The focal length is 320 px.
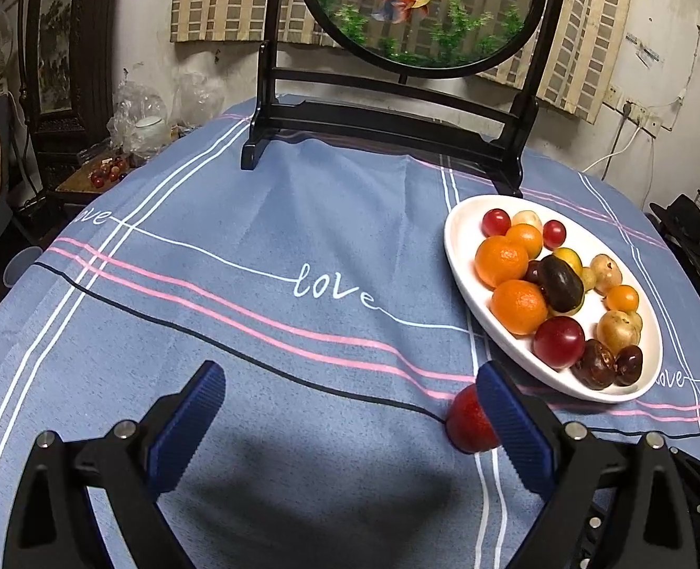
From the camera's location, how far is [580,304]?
206 millimetres

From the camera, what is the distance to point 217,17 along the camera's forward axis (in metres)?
0.681

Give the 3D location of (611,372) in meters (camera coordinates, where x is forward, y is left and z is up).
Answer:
(0.177, -0.196, -0.068)

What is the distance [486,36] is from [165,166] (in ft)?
1.365

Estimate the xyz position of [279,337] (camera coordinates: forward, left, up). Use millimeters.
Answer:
(201, 45, -34)

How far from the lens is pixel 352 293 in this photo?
22.1 centimetres

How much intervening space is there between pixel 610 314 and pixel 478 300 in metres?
0.146

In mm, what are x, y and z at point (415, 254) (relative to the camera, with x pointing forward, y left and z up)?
(270, -56, 26)

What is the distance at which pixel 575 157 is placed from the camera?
89.2 cm

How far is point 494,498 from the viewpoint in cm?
14.3

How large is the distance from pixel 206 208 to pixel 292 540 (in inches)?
10.73

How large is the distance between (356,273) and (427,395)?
10.5 cm

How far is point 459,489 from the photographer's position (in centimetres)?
14.7

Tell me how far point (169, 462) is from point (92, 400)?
133 mm

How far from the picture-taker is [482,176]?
0.430 meters

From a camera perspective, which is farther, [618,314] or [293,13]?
[293,13]

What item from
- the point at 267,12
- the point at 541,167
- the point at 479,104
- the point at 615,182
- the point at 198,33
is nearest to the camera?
the point at 267,12

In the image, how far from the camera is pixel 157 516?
41 millimetres

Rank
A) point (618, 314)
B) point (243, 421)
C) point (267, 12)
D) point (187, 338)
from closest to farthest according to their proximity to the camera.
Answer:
point (243, 421) → point (187, 338) → point (618, 314) → point (267, 12)

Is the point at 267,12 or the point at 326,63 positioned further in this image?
the point at 326,63

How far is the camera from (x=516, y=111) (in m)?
0.354

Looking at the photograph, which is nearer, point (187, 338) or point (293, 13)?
point (187, 338)

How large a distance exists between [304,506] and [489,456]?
11.3 centimetres
